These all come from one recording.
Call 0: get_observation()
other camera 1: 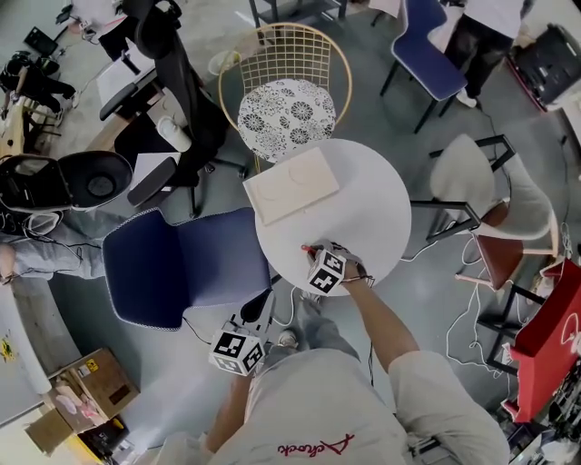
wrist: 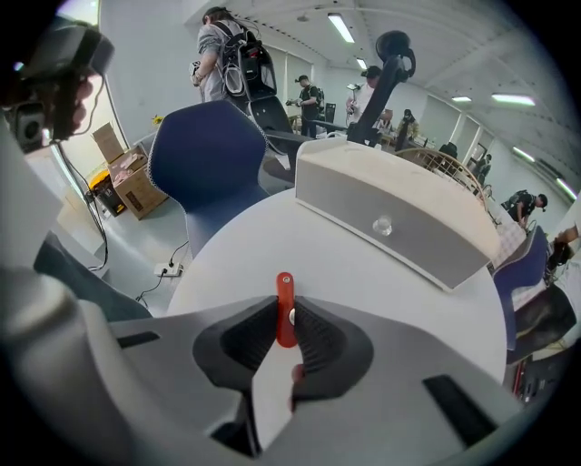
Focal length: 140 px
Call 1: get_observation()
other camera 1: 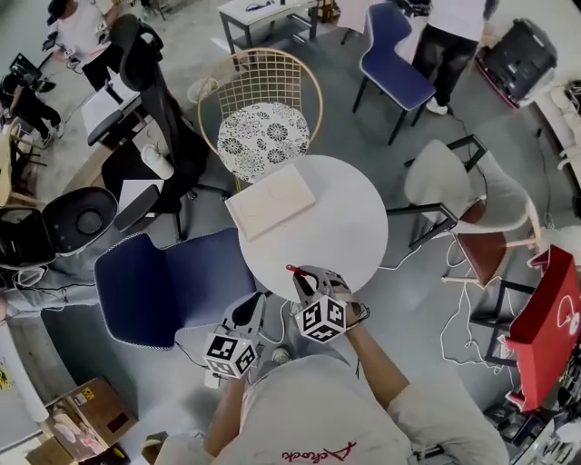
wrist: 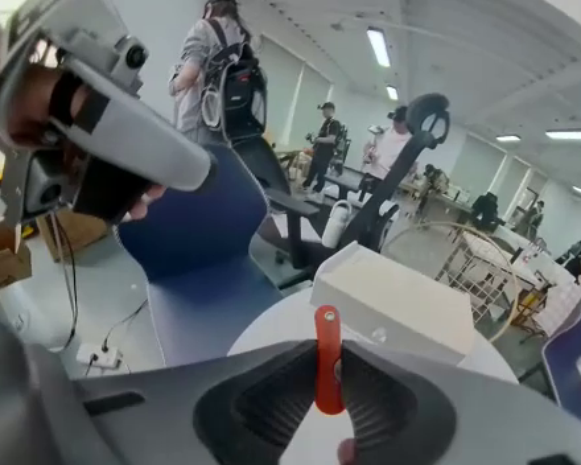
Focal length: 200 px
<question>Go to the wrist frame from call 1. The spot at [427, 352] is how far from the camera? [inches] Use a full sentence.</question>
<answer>The spot at [427, 352] lies at roughly 7.6 inches from the camera.</answer>
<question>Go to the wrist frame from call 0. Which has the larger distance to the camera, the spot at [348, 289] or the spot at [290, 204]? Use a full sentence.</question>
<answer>Between the spot at [348, 289] and the spot at [290, 204], the greater distance from the camera belongs to the spot at [290, 204].</answer>
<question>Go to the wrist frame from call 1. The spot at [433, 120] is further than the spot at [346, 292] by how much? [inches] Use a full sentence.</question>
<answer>The spot at [433, 120] is more remote from the camera than the spot at [346, 292] by 11.7 inches.</answer>
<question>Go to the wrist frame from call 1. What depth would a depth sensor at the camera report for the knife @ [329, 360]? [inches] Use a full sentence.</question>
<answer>The distance from the camera to the knife @ [329, 360] is 3.6 inches.</answer>
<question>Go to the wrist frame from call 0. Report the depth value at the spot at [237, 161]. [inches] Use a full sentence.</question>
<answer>The spot at [237, 161] sits 19.9 inches from the camera.</answer>
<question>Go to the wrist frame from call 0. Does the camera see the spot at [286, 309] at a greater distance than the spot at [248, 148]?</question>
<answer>no</answer>
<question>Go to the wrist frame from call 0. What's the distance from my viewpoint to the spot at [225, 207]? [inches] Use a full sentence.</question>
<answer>The depth of the spot at [225, 207] is 21.6 inches.</answer>
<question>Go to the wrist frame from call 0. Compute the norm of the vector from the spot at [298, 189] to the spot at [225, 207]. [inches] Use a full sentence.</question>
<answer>The real-world distance between the spot at [298, 189] and the spot at [225, 207] is approximately 18.4 inches.</answer>
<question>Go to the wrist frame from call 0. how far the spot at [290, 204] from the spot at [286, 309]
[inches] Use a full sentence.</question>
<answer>In the real scene, the spot at [290, 204] and the spot at [286, 309] are separated by 5.5 inches, point to point.</answer>
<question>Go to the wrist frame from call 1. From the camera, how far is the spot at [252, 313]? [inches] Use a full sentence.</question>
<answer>Along the camera's viewing axis, the spot at [252, 313] is 22.5 inches out.</answer>
